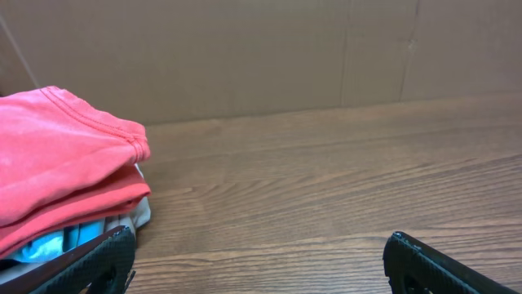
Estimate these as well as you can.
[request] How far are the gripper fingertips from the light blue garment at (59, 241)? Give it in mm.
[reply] The gap from the gripper tips to the light blue garment at (59, 241) is around 219 mm.
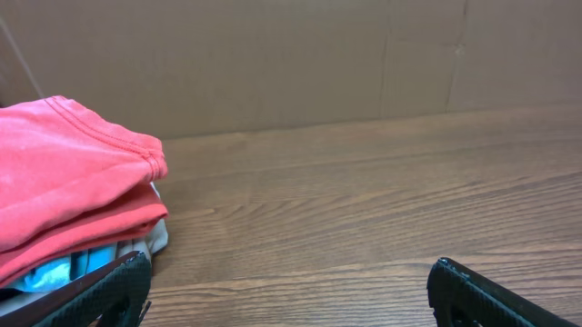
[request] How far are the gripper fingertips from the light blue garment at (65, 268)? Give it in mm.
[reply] The gap from the gripper tips to the light blue garment at (65, 268) is around 219 mm.
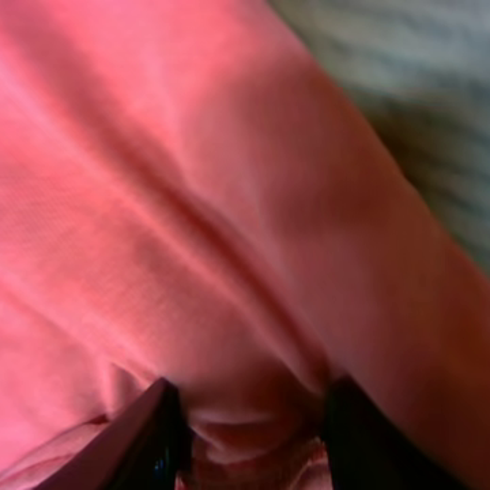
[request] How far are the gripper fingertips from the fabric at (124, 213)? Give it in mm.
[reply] The gap from the gripper tips to the fabric at (124, 213) is around 58 mm.
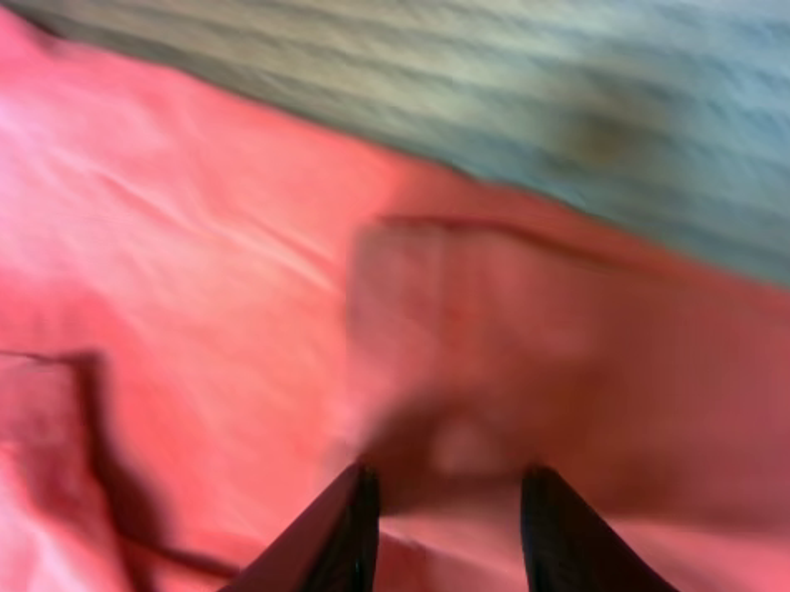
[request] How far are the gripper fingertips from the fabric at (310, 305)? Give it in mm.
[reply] The gap from the gripper tips to the fabric at (310, 305) is around 55 mm.
